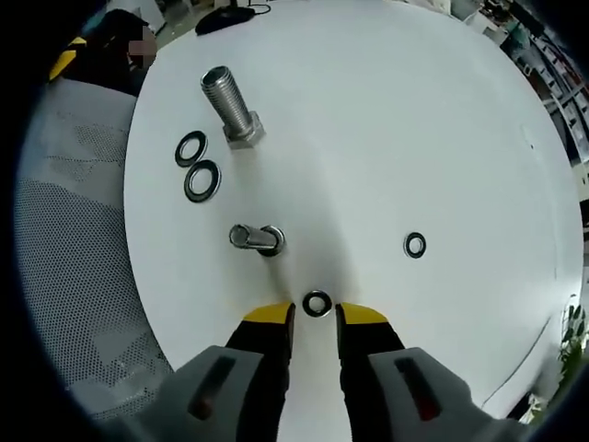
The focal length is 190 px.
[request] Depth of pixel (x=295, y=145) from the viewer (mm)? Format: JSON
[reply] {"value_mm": 142}
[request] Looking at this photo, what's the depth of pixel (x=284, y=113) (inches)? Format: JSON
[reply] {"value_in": 5.8}
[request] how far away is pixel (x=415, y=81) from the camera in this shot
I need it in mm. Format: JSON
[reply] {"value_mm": 155}
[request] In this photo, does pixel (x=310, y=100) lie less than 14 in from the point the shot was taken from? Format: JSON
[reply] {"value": true}
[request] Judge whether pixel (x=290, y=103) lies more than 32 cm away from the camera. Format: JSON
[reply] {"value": false}
